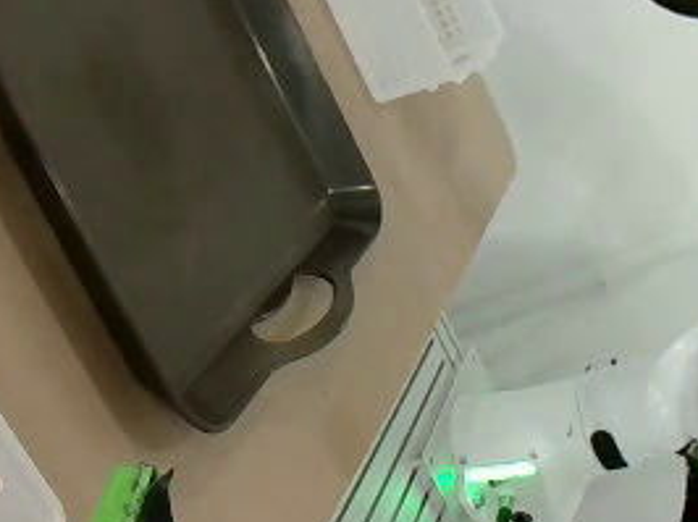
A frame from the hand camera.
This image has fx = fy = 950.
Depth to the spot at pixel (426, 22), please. ~73 centimeters
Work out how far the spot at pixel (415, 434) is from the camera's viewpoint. ~97 centimeters
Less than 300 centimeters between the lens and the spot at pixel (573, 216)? yes
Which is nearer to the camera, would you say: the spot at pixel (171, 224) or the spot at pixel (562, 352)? the spot at pixel (171, 224)
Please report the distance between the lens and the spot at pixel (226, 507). ~47 centimeters
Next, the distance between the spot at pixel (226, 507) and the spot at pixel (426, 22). ~43 centimeters
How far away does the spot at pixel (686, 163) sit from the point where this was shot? ~164 centimeters
